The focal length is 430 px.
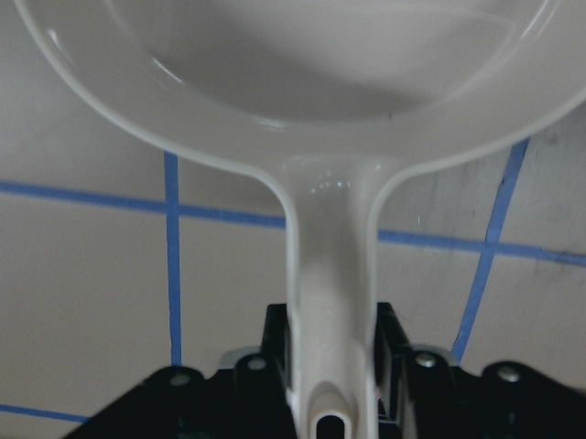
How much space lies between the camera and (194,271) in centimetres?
34.1

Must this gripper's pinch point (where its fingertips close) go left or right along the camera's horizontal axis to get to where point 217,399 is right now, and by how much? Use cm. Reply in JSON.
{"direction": "left", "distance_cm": 3.1}

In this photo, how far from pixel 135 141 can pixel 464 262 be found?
0.839 ft

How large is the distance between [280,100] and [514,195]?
0.19 m

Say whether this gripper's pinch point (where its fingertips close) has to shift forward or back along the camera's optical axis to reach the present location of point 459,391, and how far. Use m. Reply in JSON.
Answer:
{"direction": "back", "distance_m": 0.069}

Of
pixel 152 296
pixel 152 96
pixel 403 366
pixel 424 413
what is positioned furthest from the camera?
pixel 152 296

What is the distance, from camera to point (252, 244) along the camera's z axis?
0.33 metres

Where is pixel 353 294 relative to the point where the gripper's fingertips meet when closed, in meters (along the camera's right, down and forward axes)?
(0.007, -0.012, -0.008)

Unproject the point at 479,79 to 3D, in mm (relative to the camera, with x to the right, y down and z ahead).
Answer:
(80, -62, 191)

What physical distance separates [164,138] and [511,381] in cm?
13.0

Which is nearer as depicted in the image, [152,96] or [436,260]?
[152,96]

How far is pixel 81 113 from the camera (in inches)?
11.61

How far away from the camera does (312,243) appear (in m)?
0.15

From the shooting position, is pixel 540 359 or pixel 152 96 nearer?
pixel 152 96

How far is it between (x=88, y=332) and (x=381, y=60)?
33.3cm

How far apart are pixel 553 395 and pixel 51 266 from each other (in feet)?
1.19

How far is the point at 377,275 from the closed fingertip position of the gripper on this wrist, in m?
0.18

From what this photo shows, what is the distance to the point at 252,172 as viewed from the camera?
156mm

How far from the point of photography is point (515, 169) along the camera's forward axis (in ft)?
0.95

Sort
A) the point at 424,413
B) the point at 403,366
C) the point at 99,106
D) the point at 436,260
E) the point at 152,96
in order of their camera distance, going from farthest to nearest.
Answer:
the point at 436,260 → the point at 152,96 → the point at 99,106 → the point at 403,366 → the point at 424,413

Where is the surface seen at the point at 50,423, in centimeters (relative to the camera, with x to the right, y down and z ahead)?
(-25.0, 20.6, 42.6)

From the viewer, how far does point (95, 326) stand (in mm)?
371

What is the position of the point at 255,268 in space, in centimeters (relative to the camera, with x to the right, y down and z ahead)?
(-3.5, 3.9, 33.6)

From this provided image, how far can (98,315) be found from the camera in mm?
365

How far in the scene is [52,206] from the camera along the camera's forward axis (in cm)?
32.6

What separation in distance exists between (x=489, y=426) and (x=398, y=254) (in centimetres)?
23.3

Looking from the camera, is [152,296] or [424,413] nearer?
[424,413]
